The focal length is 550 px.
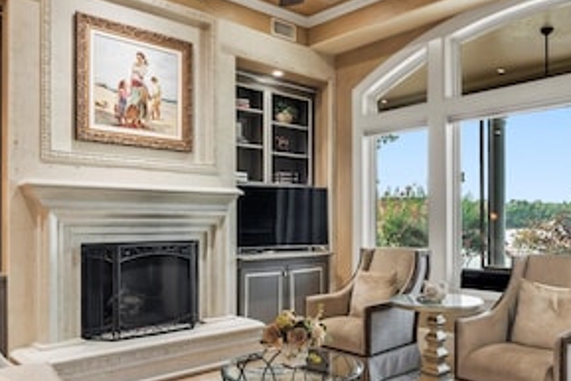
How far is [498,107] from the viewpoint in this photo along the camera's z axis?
479cm

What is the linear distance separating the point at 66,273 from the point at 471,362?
301cm

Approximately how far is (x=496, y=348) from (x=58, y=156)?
11.4 feet

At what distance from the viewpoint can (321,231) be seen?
20.0ft

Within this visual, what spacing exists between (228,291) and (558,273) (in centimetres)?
291

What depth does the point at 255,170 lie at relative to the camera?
6.09m

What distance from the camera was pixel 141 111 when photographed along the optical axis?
4927 millimetres

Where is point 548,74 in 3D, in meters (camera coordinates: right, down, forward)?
(2.61, -1.15, 5.33)

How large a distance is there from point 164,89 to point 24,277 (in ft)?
6.46

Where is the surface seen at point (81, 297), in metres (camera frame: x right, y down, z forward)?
(-1.55, 0.83, 4.37)

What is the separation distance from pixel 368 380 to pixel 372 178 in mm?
2632

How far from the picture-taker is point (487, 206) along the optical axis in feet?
18.4

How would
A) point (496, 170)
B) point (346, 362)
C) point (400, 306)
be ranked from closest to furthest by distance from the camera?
point (346, 362), point (400, 306), point (496, 170)

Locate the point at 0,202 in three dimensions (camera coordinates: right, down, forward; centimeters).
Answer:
(-207, 10, 424)

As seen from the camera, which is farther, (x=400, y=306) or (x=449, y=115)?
(x=449, y=115)

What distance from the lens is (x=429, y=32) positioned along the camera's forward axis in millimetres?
5412

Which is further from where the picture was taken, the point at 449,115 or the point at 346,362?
the point at 449,115

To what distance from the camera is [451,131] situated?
528 centimetres

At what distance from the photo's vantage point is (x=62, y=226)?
431 centimetres

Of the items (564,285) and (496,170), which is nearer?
(564,285)

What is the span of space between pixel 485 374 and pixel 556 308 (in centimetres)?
65

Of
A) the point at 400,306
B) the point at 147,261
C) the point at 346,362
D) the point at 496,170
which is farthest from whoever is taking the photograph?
the point at 496,170

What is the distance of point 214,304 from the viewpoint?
5090mm
